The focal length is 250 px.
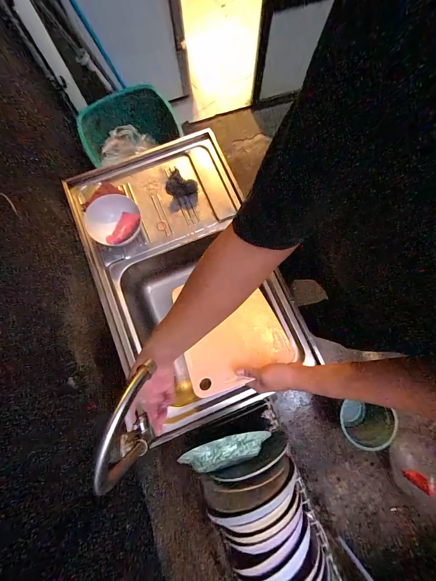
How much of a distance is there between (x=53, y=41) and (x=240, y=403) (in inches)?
56.99

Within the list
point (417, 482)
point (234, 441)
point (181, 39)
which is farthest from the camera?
point (181, 39)

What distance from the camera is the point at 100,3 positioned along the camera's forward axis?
3.318 ft

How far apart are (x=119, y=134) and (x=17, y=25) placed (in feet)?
1.323

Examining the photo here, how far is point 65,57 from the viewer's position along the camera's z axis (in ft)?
3.295

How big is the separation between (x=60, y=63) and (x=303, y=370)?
1.418m

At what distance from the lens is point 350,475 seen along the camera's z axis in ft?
4.410

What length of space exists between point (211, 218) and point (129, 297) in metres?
0.370

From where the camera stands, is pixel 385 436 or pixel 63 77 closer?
pixel 63 77

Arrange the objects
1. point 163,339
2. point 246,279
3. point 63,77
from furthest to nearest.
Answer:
point 63,77 → point 163,339 → point 246,279

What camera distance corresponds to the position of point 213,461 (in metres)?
0.505

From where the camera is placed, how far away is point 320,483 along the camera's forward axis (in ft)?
4.352

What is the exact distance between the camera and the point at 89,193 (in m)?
0.752

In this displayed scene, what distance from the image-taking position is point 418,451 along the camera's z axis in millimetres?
1159

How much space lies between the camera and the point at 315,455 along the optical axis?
135.5 centimetres

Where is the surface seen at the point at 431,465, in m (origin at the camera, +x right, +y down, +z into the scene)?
(0.934, 0.764, 1.083)

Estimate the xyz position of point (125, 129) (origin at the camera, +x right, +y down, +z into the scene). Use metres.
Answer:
(-0.416, -0.720, 1.111)

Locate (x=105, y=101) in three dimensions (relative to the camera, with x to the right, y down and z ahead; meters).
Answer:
(-0.480, -0.806, 1.056)

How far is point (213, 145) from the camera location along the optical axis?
0.778 m

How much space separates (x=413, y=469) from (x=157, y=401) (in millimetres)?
1371

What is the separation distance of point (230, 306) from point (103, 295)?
490 millimetres

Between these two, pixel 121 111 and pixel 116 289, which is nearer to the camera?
pixel 116 289
